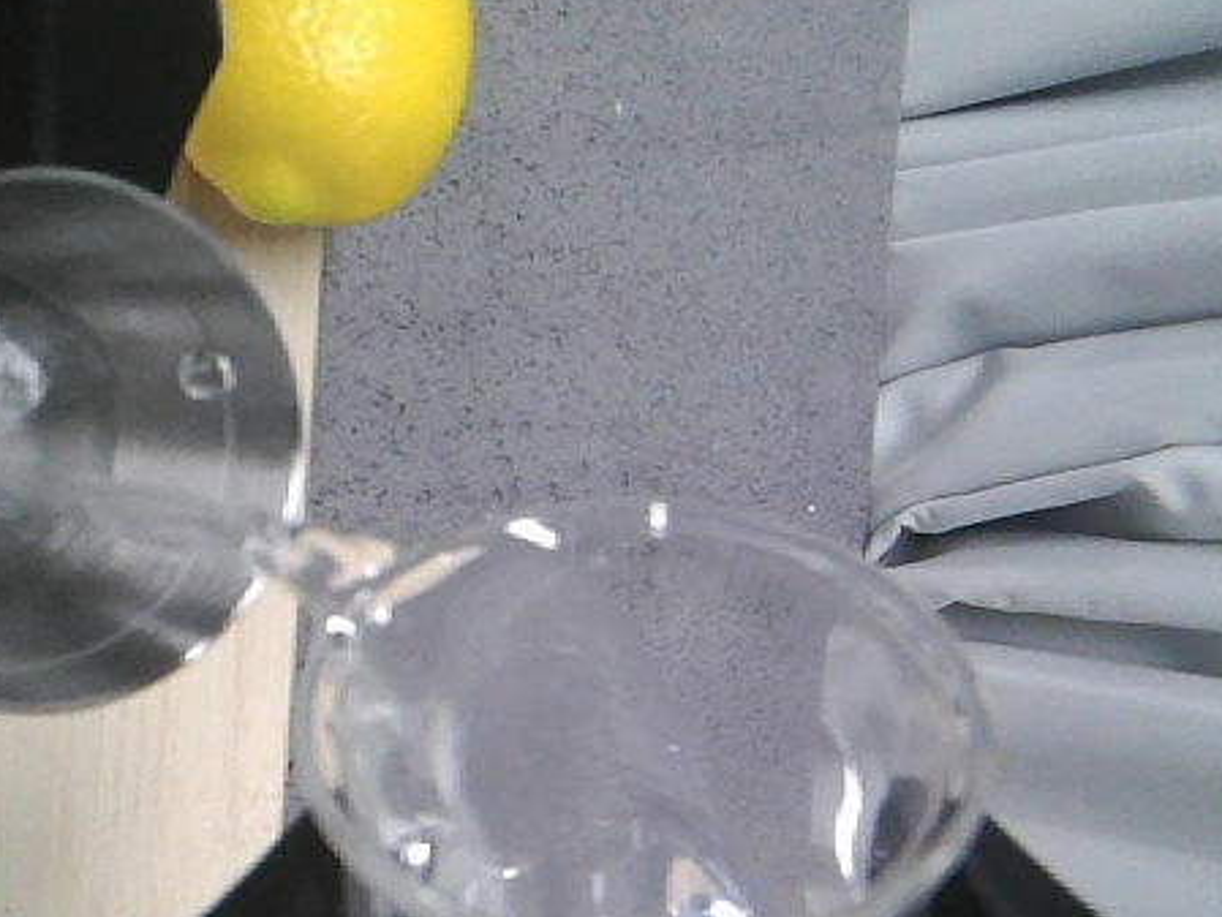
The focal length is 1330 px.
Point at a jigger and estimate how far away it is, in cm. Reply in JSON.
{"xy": [34, 349], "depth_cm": 12.8}
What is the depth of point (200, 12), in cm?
13.5
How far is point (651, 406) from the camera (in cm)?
47.9
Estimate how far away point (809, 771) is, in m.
0.13
